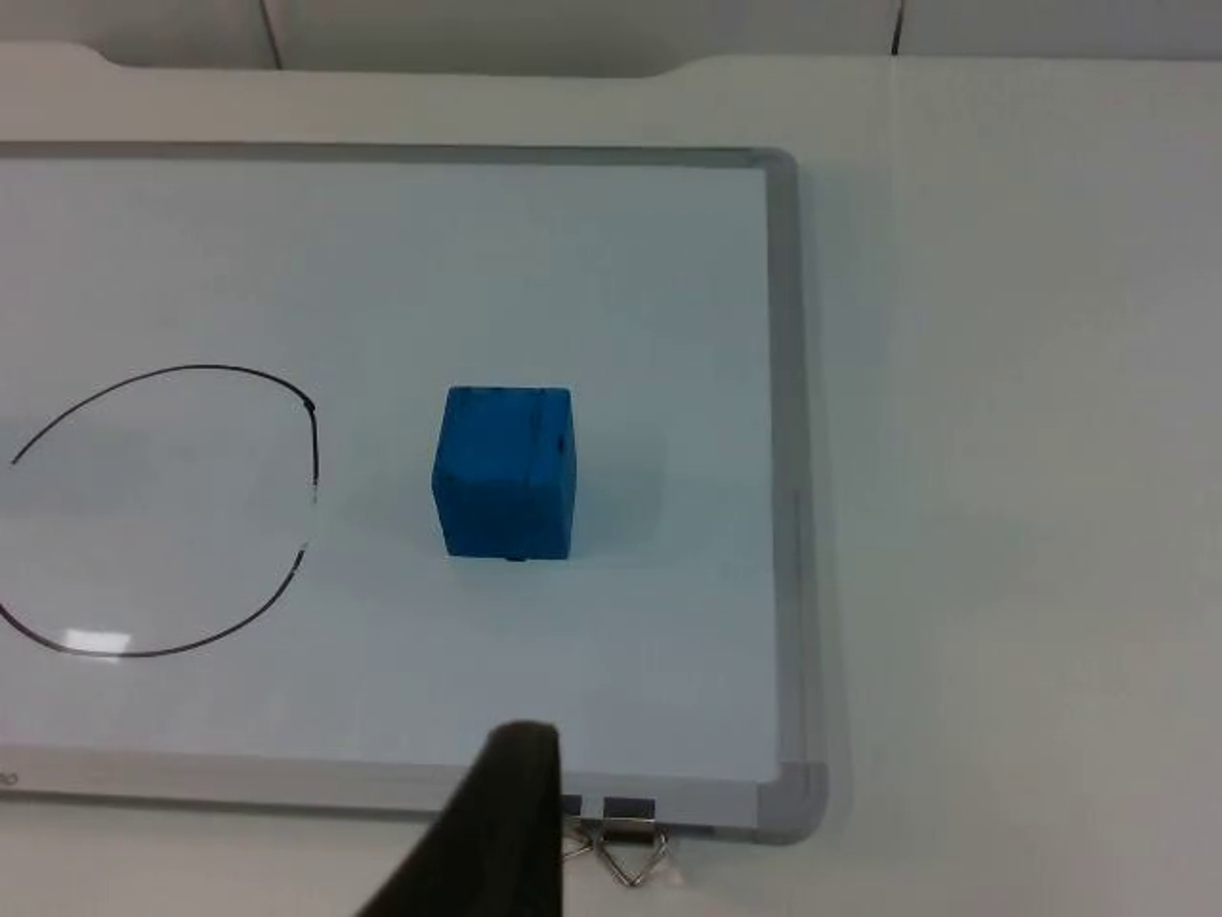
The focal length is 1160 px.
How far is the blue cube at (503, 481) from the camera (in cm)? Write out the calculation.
True size ≈ 6.8 cm
Opposite edges: (502, 558), (506, 388)
Size in pixels = √((506 - 502)² + (558 - 388)²) = 170 px
Depth = focal length × true size / size in pixels = 1160 × 6.8 / 170 = 46.4 cm
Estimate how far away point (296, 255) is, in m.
0.601
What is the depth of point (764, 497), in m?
0.485
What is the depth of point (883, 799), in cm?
40.4
